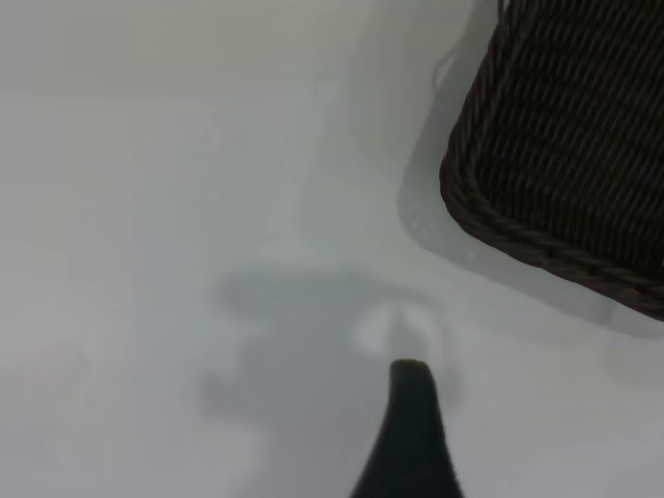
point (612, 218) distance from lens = 382 mm.
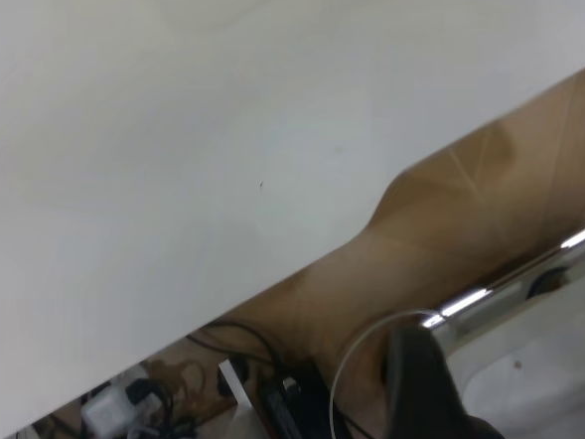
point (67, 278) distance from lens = 425 mm.
